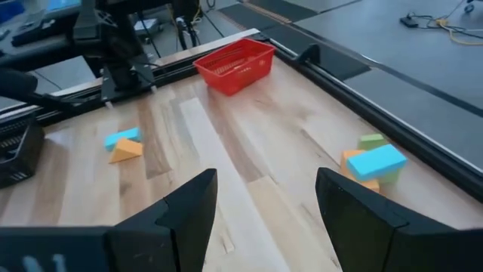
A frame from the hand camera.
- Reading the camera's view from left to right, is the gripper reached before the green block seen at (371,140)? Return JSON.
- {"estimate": "yes"}
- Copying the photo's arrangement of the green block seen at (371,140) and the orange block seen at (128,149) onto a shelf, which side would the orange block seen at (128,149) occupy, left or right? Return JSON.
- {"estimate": "left"}
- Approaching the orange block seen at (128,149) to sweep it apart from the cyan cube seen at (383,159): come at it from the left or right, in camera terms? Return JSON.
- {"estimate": "right"}
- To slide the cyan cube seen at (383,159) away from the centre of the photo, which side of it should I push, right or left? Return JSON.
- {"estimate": "left"}
